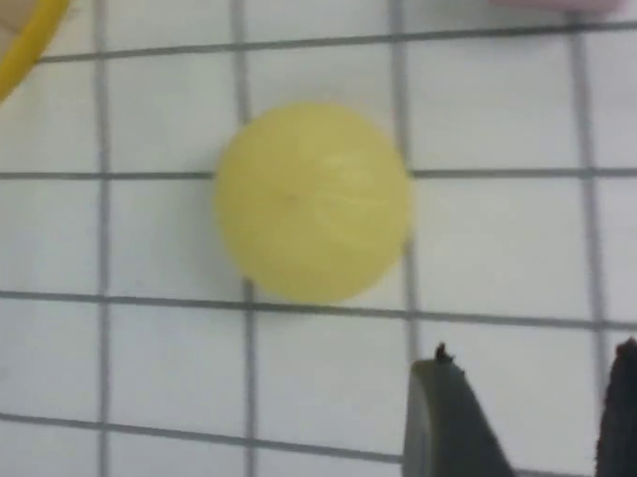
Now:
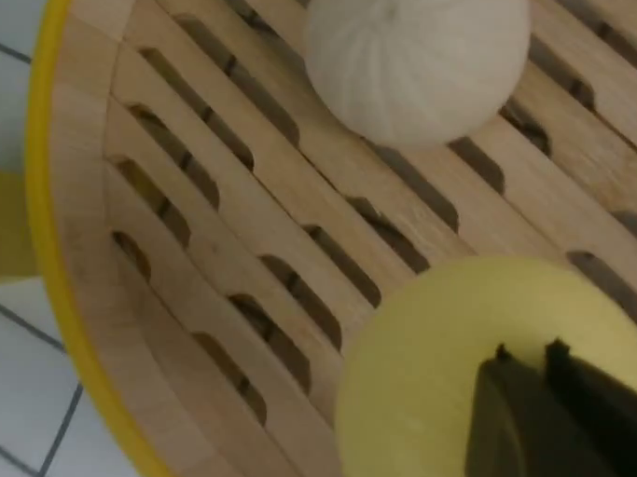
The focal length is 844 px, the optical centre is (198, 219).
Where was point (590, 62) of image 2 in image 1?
out of view
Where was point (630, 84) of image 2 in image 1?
out of view
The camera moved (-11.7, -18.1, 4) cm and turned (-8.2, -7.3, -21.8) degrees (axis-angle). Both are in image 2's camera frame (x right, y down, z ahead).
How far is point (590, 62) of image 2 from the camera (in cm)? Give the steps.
Match in image 1: out of view, so can't triangulate
Depth ≈ 23.4 cm
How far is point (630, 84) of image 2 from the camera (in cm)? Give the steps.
Match in image 1: out of view, so can't triangulate
Depth ≈ 22.9 cm
